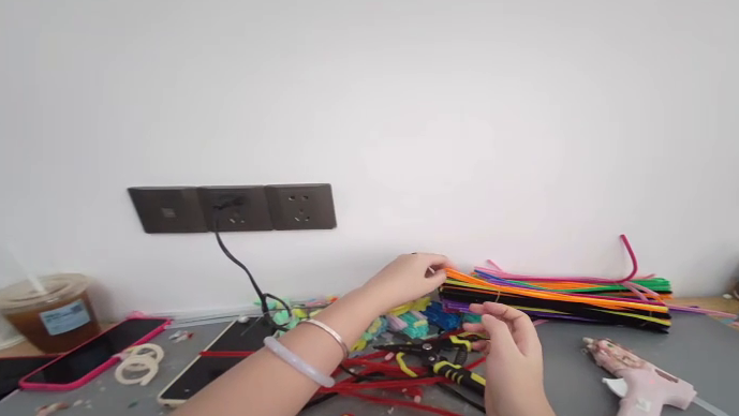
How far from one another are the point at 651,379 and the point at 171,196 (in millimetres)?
619

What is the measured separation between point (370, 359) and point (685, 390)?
1.065 ft

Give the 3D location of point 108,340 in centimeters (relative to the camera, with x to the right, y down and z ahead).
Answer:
(-39.2, 27.1, 55.8)

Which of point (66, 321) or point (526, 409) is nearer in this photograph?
point (526, 409)

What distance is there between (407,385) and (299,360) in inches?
6.43

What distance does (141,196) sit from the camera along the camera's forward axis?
475mm

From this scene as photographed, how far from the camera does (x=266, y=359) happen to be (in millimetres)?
249

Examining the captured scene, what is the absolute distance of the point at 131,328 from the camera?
1.874ft

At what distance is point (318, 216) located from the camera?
47.0 centimetres

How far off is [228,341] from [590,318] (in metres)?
0.483

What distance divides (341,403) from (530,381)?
197 mm

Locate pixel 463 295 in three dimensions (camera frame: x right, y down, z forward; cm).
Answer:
(12.0, 14.8, 40.4)

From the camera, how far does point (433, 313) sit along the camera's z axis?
44.0 centimetres

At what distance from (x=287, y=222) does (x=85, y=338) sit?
0.387m

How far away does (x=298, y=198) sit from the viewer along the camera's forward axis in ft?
1.499

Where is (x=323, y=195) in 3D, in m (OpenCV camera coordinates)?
(-0.058, -0.020, 0.458)

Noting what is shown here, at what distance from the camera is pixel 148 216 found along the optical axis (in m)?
0.485

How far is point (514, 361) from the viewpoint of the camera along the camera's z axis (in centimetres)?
25.1

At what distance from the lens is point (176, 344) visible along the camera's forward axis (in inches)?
19.20
